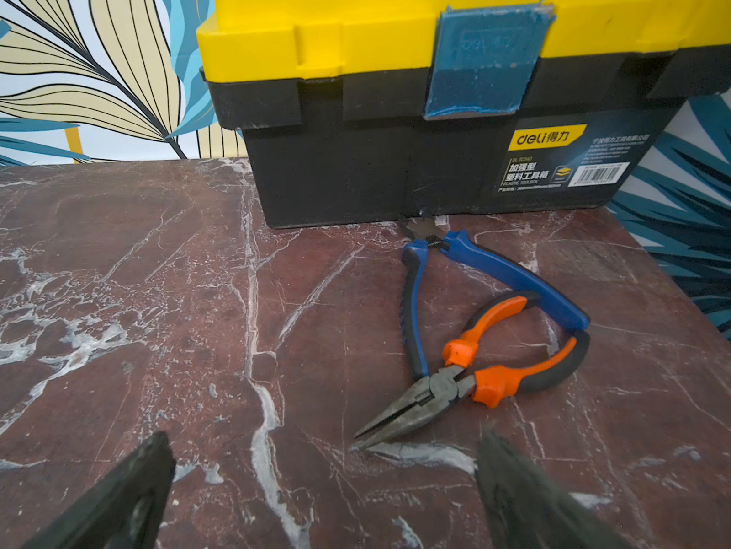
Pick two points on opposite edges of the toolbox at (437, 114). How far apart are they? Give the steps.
Real size ≈ 33.7 cm
Endpoints: (216, 114), (675, 114)
Size in the image = 675 - 216 = 459 px
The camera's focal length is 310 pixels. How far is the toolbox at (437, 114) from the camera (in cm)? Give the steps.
Depth = focal length * real size / size in the image = 310 * 33.7 / 459 = 22.8 cm
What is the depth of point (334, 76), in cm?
19.7
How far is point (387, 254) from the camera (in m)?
0.28
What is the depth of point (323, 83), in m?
0.20
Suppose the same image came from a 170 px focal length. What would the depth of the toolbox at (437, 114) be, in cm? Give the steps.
Depth = focal length * real size / size in the image = 170 * 33.7 / 459 = 12.5 cm
